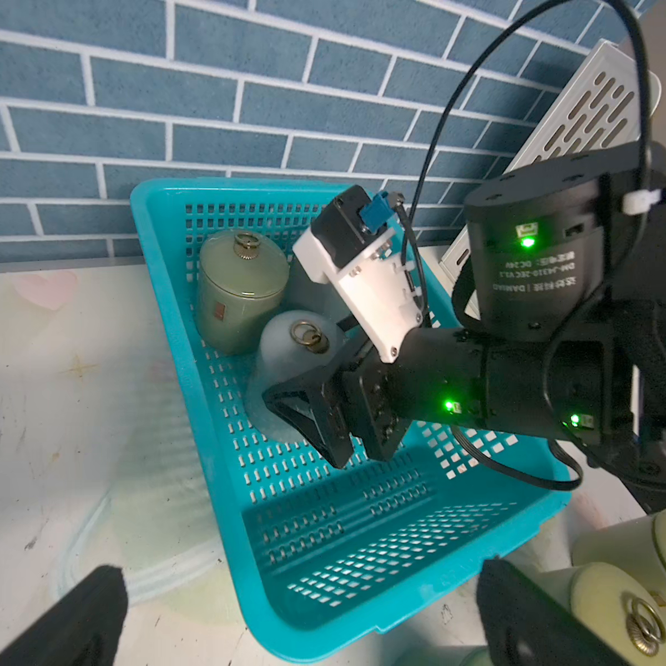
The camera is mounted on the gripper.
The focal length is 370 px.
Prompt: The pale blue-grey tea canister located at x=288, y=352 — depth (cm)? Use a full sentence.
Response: Relative to the camera, the pale blue-grey tea canister located at x=288, y=352 sits at a depth of 28.5cm.

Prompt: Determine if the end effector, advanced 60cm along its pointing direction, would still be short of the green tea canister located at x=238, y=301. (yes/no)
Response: no

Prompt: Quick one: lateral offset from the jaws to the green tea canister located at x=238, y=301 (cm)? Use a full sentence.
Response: I need to move sideways to line up with the green tea canister located at x=238, y=301, and the move is 5.4cm left.

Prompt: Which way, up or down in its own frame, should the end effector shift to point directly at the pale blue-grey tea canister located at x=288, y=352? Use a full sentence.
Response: To aim directly at the pale blue-grey tea canister located at x=288, y=352, the end effector must shift, in its own frame, down.

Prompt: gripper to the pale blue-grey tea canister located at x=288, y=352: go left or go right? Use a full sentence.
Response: With the gripper as reference, the pale blue-grey tea canister located at x=288, y=352 sits to the left.

